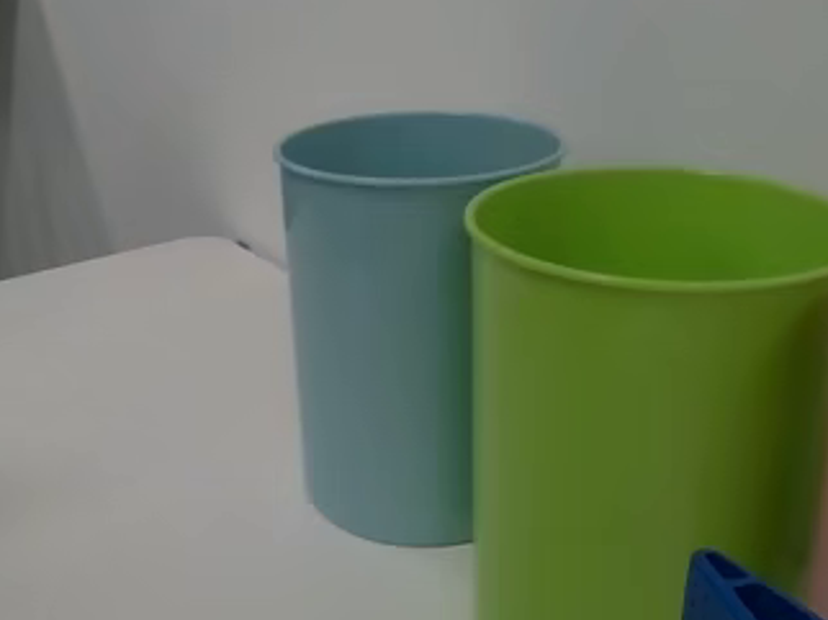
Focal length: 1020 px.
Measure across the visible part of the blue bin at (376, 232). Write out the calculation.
Actual span ≈ 26.3 cm
Edges: (420, 114), (420, 544)
Span in the image = 544 - 114 = 430 px
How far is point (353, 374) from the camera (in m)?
0.55
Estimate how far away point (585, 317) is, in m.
0.38
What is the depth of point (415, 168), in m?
0.64
